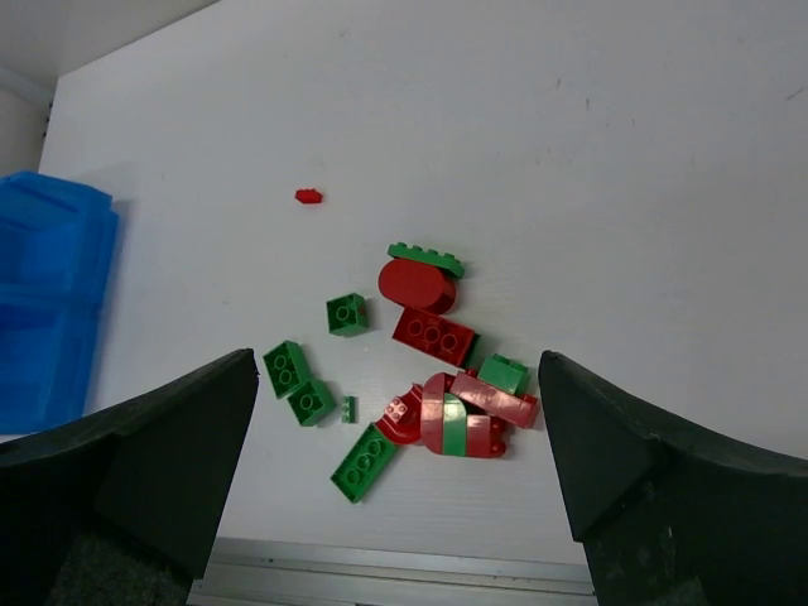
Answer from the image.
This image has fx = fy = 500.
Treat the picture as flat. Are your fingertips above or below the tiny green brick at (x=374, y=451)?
above
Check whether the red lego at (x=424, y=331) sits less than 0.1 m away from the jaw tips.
no
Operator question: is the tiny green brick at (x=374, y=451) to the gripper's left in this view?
yes
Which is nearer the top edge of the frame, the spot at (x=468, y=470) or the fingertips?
the fingertips
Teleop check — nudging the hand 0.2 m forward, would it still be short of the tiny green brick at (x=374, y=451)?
no
